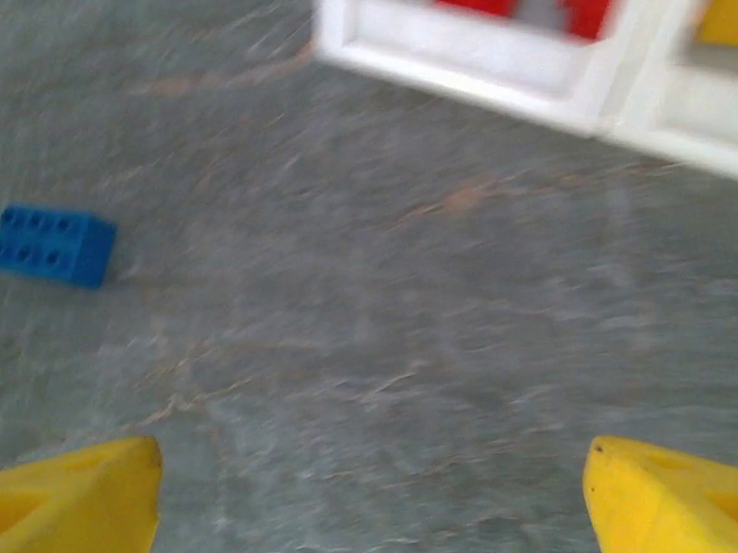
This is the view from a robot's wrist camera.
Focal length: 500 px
**Question:** Quick check: how far is the point at (51, 250) from the blue lego located at (50, 244) in cm?
**Answer:** Close to 0.6 cm.

**Question:** Guess how far the blue lego located at (50, 244) is from the lens. Measure in cm.
**Answer:** 22.7 cm from the camera.

**Question:** What's the distance to the point at (51, 250) from the camera position in cm?
**Answer:** Roughly 22.3 cm.

**Question:** How far does the camera sit from the point at (194, 78) in cm?
**Answer:** Estimated at 26.0 cm.

**Question:** Which one is closer to the lens, the point at (423, 23) or the point at (41, 358), in this image?
**Answer:** The point at (423, 23).

**Question:** How far off is the point at (360, 419) from whoever took this picture in cm?
**Answer:** Somewhere near 19.8 cm.

**Question:** Between the point at (194, 78) and the point at (360, 419), what's the distance in cm?
**Answer:** It comes to 19.3 cm.

